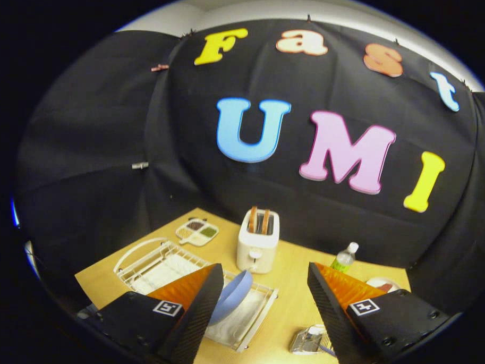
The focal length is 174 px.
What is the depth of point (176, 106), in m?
0.735
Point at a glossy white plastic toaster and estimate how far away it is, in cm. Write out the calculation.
Position in the image: (256, 247)
Opposite edges: (238, 235), (277, 245)
Apparent size = sqrt((277 - 238)**2 + (245 - 235)**2) = 40 px
Physical size ~ 11.8 cm
Depth = focal length * physical size / apparent size = 174 * 11.8 / 40 = 51.3 cm
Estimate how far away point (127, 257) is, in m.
0.427
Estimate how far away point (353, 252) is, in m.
0.448
